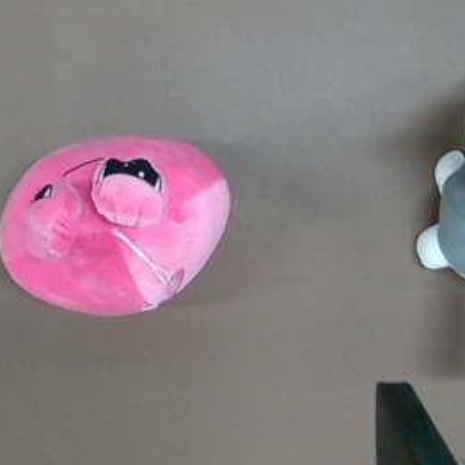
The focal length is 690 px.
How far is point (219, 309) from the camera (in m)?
0.65
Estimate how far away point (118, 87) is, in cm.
64.9
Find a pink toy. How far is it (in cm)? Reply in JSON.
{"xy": [116, 222], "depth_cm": 47.3}
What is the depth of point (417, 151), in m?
0.66
